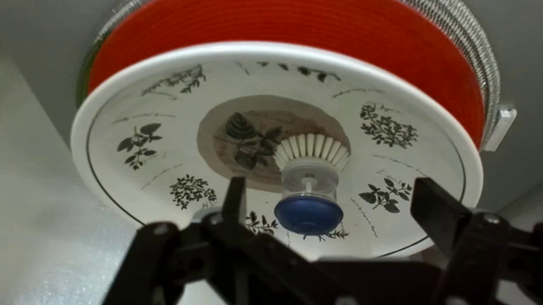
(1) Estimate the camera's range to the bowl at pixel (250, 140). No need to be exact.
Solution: 12 inches
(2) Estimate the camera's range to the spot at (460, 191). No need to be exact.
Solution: 9 inches
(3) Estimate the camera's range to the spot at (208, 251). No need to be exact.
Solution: 4 inches
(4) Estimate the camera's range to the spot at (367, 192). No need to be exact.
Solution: 13 inches
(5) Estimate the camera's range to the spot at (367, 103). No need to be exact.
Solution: 9 inches
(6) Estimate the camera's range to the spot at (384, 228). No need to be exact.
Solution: 13 inches
